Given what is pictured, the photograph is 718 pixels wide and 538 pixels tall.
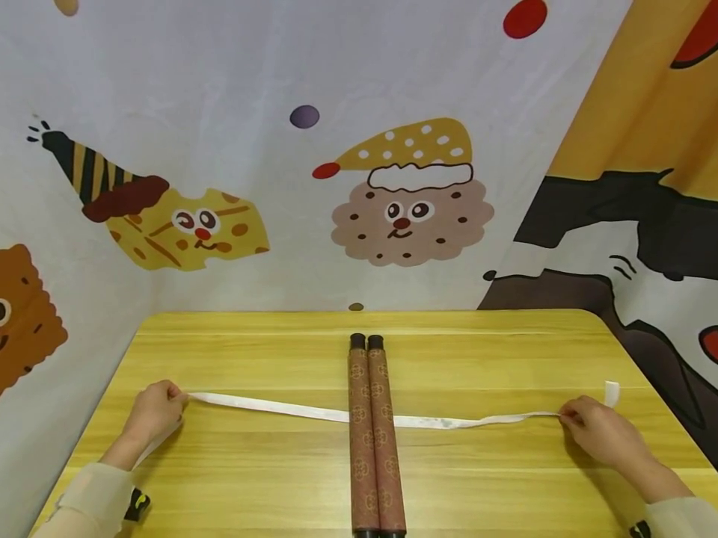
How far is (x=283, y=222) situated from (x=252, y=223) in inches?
2.06

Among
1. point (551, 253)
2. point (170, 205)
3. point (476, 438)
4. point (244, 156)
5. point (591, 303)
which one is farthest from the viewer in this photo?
point (591, 303)

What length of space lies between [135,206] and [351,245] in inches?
14.34

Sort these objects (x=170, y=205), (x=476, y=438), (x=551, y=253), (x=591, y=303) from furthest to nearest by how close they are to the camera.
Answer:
1. (x=591, y=303)
2. (x=551, y=253)
3. (x=476, y=438)
4. (x=170, y=205)

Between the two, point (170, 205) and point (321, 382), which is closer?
point (170, 205)

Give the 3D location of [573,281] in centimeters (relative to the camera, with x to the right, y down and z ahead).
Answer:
(45.1, 2.9, 78.0)

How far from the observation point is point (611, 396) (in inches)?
26.30

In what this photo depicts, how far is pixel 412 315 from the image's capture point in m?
0.799

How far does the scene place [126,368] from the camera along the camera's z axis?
637 millimetres

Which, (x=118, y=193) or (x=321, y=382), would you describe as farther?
(x=321, y=382)

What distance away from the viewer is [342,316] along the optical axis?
0.779m

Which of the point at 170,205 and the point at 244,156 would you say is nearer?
the point at 244,156

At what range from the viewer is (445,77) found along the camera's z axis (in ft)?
1.423

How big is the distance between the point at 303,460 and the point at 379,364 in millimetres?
215

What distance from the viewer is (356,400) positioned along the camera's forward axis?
0.601 metres

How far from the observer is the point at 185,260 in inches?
25.25

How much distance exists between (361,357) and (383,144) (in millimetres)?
415

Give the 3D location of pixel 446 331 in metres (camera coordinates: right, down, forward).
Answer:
(0.186, 0.148, 0.766)

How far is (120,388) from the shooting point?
0.600m

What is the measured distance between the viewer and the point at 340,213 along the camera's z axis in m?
0.579

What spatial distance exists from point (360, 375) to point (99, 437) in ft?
1.469

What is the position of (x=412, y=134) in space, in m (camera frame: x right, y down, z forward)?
(0.073, -0.205, 0.488)

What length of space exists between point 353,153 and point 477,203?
0.230 metres
